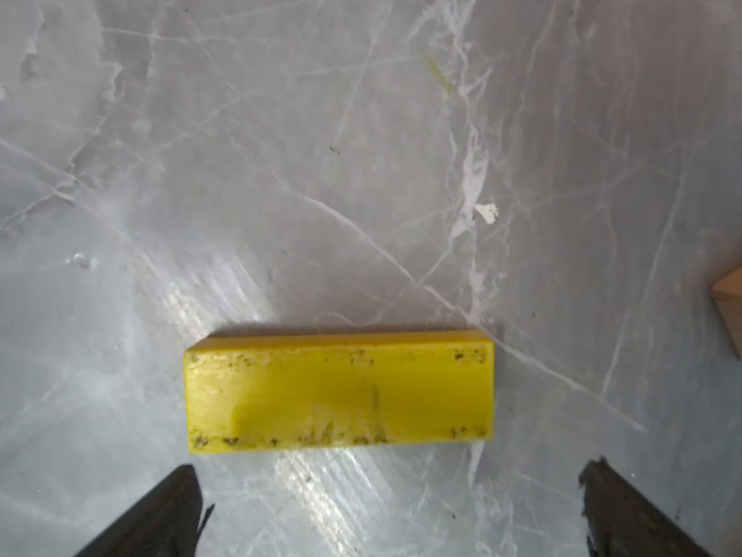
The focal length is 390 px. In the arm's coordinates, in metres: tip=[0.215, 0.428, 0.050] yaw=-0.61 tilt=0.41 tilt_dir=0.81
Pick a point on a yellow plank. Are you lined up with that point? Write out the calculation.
Yellow plank: at (338, 392)
Spot straight below the gripper: (392, 445)
Gap right in the picture ≈ -0.015 m
Gap up in the picture ≈ 0.015 m
Picture right, in the arm's axes = (cos(yaw), sin(yaw)) = (cos(-0.61), sin(-0.61)) = (0.820, -0.573)
Picture up, in the arm's axes = (-sin(yaw), cos(yaw)) = (0.573, 0.820)
Move = gap right · picture right + gap up · picture up = -0.015 · (0.820, -0.573) + 0.015 · (0.573, 0.820) = (-0.004, 0.021) m
Goal = tip + move = (0.215, 0.428) + (-0.004, 0.021) = (0.211, 0.449) m
Distance to move = √((-0.004)² + 0.021²) = 0.021 m
Lined up (within 0.02 m)? 0.021 ≥ 0.02, so no
